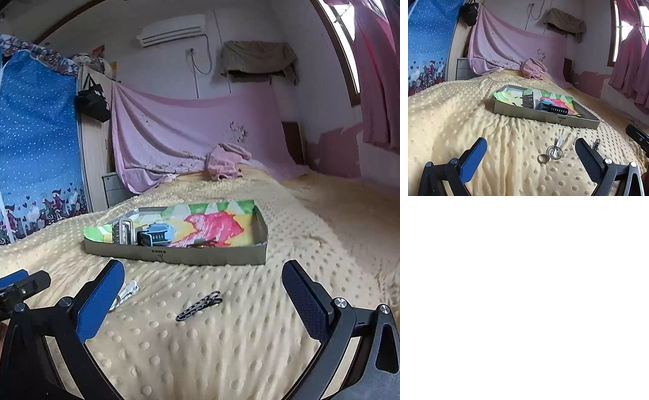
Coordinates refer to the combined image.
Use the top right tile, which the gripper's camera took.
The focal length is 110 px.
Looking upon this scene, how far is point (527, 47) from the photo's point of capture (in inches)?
65.57

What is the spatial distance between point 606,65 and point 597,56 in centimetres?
24.1

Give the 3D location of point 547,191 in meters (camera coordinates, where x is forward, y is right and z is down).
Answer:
(0.098, 0.024, 0.123)

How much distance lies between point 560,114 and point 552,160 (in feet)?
0.429

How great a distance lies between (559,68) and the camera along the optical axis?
183.0cm

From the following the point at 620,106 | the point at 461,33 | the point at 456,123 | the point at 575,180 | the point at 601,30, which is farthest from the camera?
the point at 601,30

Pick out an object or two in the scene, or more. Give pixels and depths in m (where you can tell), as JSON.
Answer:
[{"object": "rings", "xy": [550, 154]}, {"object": "tray", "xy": [546, 116], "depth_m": 0.265}, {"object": "blanket", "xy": [446, 117], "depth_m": 0.164}]

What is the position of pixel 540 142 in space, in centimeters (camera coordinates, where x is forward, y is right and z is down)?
(19.7, 2.3, 8.8)

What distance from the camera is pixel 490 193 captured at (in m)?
0.079

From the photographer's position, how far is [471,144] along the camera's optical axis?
0.444ft

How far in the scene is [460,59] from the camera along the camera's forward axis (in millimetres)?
1175

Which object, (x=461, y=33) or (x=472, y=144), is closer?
(x=472, y=144)

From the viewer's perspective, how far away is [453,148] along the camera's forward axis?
109 millimetres

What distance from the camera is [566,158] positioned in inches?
6.56

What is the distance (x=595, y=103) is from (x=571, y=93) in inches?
15.32

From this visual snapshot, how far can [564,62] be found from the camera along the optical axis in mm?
1838

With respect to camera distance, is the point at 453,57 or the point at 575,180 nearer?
the point at 575,180

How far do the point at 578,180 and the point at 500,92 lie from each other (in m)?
0.336
